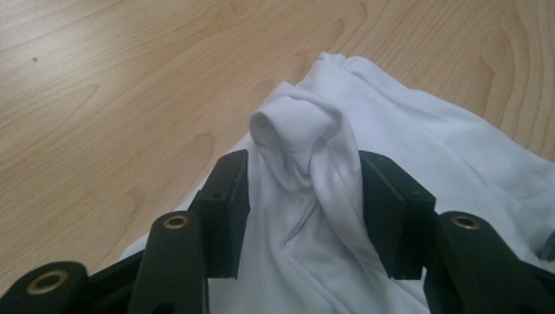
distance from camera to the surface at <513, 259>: 2.2 in
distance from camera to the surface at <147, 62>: 6.3 in
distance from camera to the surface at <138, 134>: 5.4 in
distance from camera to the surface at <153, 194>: 4.9 in
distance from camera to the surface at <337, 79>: 5.4 in
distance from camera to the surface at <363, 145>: 4.9 in
